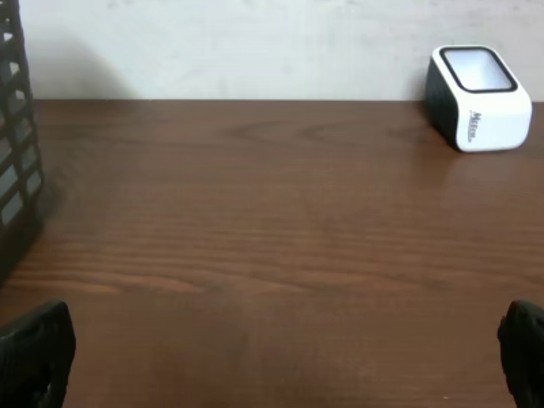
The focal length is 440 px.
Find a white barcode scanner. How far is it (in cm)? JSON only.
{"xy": [478, 101], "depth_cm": 47.5}
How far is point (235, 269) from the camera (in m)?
0.338
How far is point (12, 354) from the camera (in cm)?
7.8
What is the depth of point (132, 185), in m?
0.433
